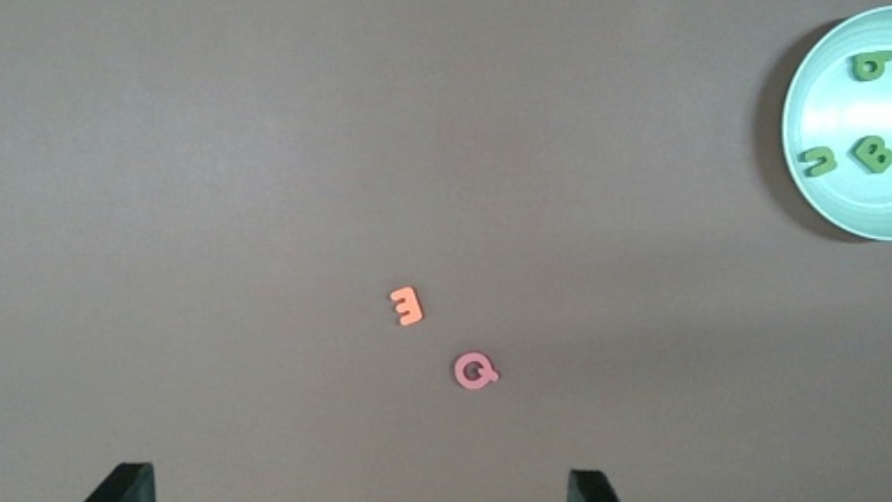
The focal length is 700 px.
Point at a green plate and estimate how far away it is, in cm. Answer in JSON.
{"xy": [880, 148], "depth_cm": 60.6}
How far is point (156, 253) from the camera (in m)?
0.627
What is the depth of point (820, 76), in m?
0.607
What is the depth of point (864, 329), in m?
0.627
